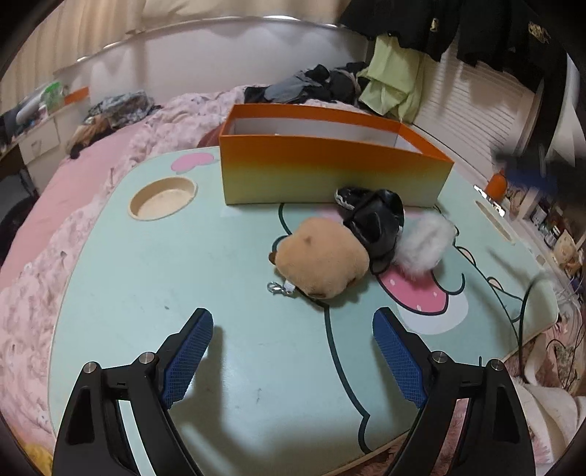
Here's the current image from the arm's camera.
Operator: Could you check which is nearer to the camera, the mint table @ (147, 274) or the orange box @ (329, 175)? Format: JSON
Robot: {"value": "mint table"}
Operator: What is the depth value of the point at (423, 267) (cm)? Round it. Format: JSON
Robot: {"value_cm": 14}
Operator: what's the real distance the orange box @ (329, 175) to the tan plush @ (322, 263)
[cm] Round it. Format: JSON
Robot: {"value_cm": 9}
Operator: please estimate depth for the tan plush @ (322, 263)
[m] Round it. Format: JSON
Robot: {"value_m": 0.12}
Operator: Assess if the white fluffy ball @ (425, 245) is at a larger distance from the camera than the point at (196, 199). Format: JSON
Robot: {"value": false}
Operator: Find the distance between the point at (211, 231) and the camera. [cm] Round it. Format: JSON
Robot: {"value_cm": 18}
